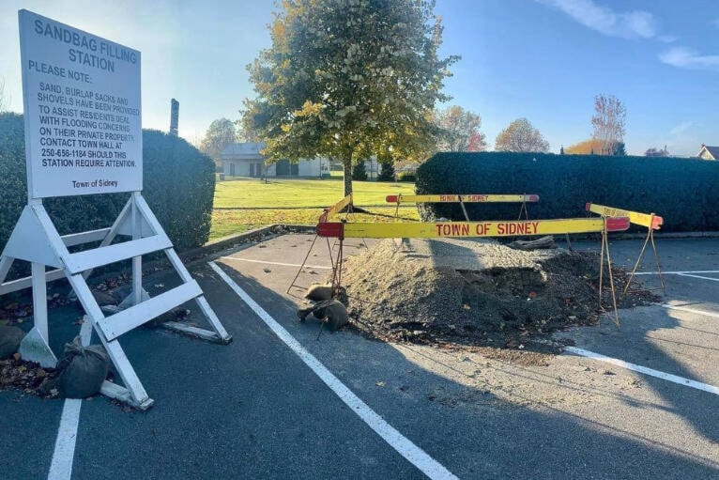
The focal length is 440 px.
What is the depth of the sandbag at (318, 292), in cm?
594.5
